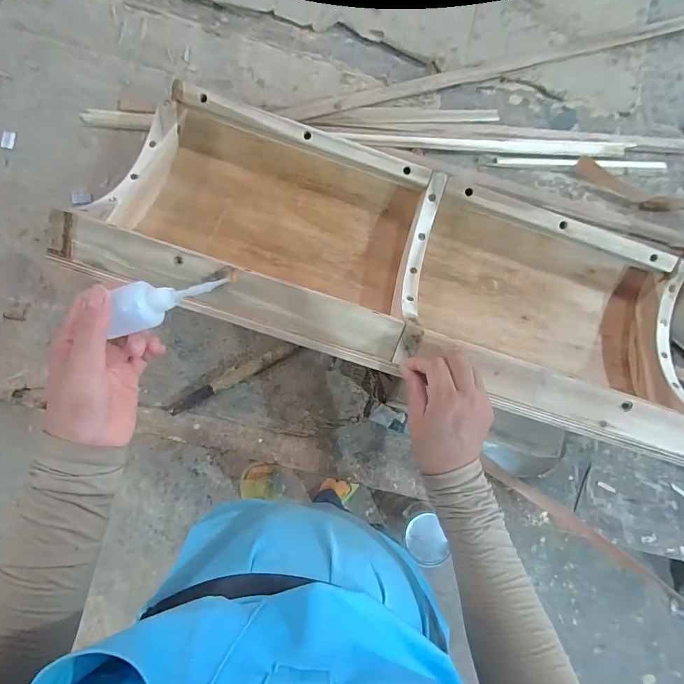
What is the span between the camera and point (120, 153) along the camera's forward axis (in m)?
0.539

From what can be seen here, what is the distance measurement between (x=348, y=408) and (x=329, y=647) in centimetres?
29.6

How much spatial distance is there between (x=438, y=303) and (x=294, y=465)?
284 millimetres

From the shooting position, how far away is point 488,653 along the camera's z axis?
12.14 inches

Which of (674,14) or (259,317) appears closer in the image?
(259,317)

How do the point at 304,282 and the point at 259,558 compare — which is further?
the point at 304,282

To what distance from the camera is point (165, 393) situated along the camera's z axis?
0.477 metres

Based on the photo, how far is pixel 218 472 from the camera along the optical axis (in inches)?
48.45

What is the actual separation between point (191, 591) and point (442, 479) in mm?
235

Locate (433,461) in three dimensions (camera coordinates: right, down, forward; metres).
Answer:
(0.081, 0.109, 0.343)

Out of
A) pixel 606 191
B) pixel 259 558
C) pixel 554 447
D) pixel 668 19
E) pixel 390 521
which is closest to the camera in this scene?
pixel 259 558

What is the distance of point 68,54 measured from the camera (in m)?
0.568

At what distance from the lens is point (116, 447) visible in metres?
0.284

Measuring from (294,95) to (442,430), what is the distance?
527 mm

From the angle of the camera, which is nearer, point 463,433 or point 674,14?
point 463,433

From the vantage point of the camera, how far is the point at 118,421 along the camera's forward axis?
11.49 inches

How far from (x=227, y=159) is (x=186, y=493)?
104.3cm

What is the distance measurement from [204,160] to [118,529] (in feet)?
3.756

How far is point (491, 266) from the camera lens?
571 millimetres

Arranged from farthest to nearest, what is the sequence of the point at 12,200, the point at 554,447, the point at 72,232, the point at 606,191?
1. the point at 606,191
2. the point at 12,200
3. the point at 554,447
4. the point at 72,232

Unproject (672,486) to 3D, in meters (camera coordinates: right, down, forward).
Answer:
(0.461, 0.206, 0.542)

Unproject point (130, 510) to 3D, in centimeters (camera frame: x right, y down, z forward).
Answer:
(-67.0, 53.9, 116.6)

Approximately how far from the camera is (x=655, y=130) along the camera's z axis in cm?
67.9
